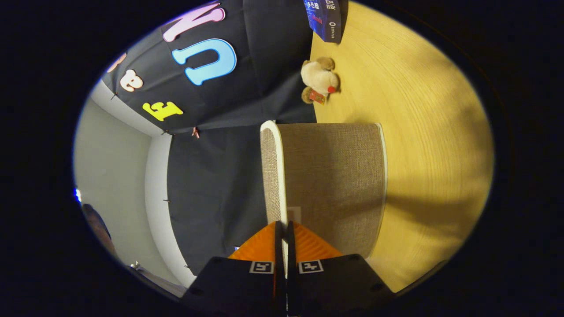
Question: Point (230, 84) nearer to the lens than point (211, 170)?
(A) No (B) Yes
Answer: B

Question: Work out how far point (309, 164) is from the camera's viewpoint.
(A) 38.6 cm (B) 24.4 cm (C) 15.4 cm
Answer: C

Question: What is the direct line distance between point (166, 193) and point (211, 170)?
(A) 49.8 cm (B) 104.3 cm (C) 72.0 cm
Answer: C

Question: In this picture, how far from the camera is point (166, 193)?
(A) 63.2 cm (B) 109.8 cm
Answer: B

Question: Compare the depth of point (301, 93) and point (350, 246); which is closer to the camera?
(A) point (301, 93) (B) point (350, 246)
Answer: B

